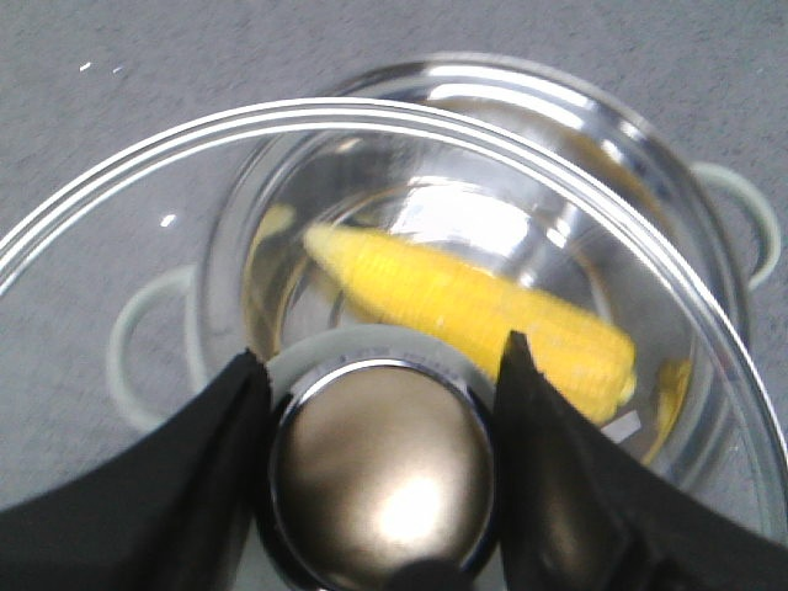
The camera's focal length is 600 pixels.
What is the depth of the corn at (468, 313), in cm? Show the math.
Physical span ≈ 18.4 cm
Opposite edges: (304, 244), (634, 384)
Span in pixels = √((634 - 304)² + (384 - 244)²) = 358 px
Depth = focal length · physical span / span in pixels = 600 · 18.4 / 358 = 30.8 cm
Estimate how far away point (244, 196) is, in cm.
27.2
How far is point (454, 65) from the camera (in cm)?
31.0
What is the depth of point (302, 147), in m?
0.294
